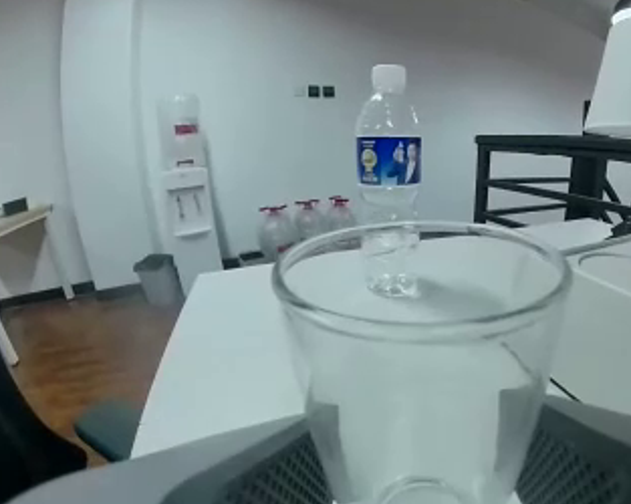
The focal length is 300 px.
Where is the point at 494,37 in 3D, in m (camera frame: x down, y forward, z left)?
(-2.091, 2.187, -1.548)

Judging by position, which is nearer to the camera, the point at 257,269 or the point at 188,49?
the point at 257,269

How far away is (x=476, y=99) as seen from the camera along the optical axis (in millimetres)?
2366

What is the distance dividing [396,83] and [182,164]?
197.4 centimetres

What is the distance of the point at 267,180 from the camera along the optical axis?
7.898ft

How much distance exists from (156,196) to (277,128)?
3.343ft

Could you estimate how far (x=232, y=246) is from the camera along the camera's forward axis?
8.243 feet

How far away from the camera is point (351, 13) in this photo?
207.5 cm

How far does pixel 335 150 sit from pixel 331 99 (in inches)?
15.65

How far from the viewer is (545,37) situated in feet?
7.17

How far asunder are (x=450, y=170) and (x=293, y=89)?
152.8cm

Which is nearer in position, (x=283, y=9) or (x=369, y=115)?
(x=369, y=115)

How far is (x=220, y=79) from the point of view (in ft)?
7.02

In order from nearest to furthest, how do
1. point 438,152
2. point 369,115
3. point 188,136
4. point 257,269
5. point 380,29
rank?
point 369,115 < point 257,269 < point 188,136 < point 380,29 < point 438,152

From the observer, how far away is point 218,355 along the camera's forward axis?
9.52 inches

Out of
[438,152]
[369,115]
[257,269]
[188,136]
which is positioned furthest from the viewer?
[438,152]

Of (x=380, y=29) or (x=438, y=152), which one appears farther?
(x=438, y=152)

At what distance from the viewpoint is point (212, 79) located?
83.90 inches

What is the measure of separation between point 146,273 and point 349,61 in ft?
6.88

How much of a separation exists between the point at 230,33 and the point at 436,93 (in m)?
1.72

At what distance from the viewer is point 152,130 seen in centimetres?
216.1

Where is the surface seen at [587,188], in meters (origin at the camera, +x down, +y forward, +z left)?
(-0.446, 1.460, -1.753)

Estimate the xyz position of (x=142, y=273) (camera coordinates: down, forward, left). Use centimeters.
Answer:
(13.2, 199.0, 113.3)
